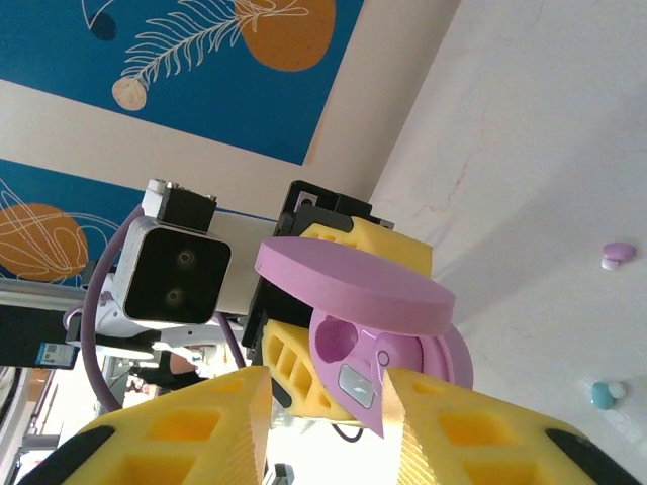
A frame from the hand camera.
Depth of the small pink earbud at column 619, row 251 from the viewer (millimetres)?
334 mm.

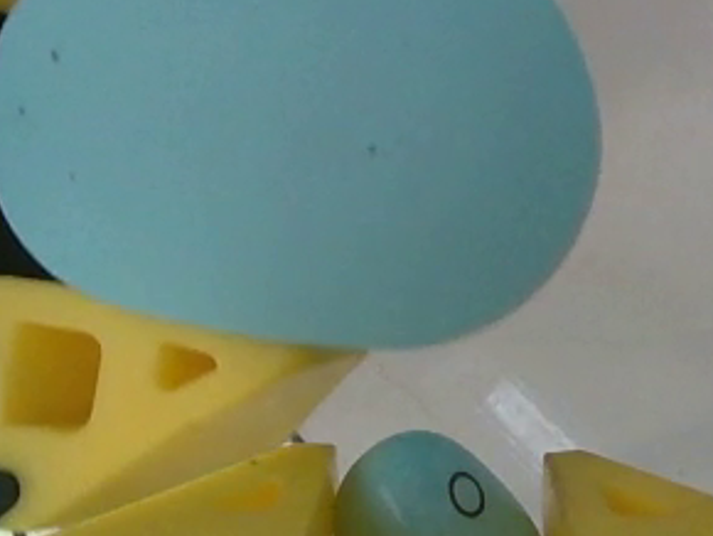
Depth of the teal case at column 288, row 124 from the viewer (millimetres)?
86 mm.

